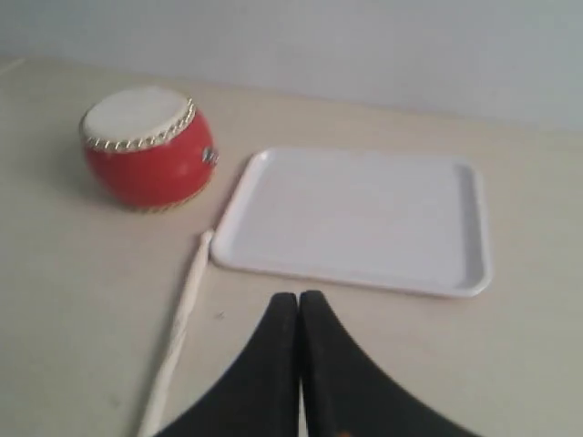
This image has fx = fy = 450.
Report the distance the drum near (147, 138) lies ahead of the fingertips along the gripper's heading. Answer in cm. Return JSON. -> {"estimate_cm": 35.0}
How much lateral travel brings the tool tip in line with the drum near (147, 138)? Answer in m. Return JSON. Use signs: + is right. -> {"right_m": -0.142}
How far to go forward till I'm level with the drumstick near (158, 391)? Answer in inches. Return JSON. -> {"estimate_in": 7.5}
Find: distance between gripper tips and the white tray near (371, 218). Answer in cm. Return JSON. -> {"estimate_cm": 36.5}
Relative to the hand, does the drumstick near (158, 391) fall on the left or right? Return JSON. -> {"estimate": "left"}
